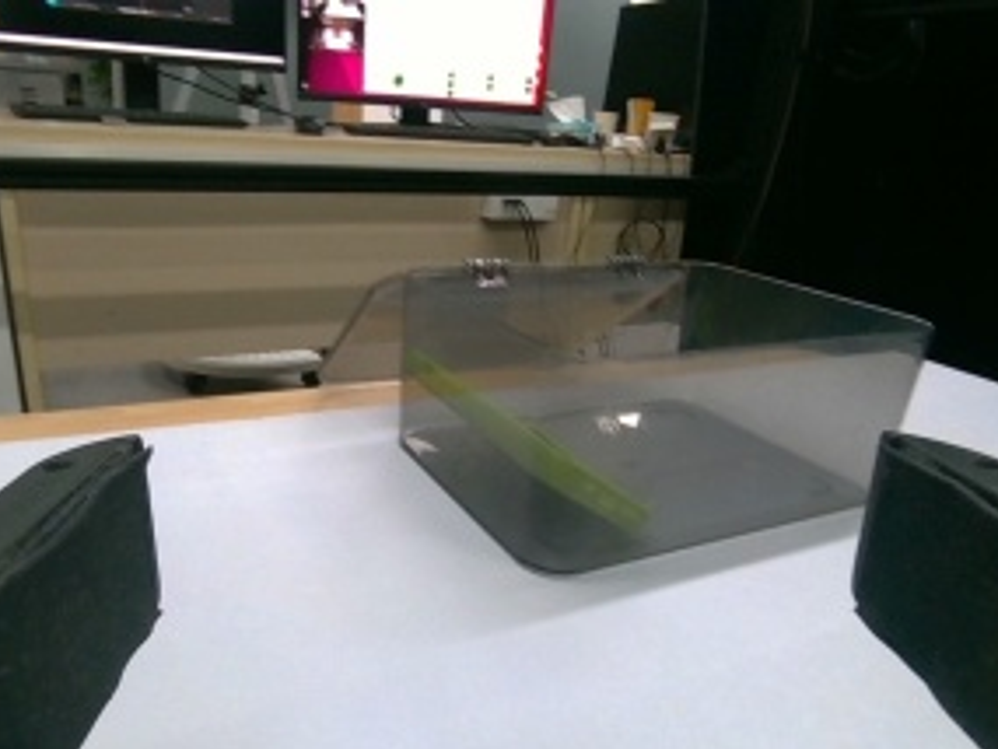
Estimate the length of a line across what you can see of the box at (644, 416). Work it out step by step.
Physical size ≈ 25.6 cm
Opposite edges: (400, 416), (901, 416)
Apparent size = 901 - 400 = 501 px
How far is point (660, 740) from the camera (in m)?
0.24
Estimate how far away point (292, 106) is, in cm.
211.2
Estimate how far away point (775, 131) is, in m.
1.42
